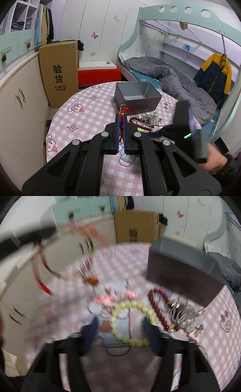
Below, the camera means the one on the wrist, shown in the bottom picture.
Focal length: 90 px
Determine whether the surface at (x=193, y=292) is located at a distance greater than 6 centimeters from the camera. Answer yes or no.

Yes

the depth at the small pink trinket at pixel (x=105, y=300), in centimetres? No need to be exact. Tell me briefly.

15 centimeters from the camera.

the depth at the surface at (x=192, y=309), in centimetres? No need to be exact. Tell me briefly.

12 centimeters, roughly.

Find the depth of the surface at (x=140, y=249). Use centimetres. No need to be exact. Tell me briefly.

Looks like 26 centimeters.

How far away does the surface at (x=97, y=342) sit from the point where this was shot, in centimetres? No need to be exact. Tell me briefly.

Roughly 11 centimeters.

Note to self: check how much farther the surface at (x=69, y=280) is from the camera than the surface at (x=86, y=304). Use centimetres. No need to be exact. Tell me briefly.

About 5 centimeters further away.

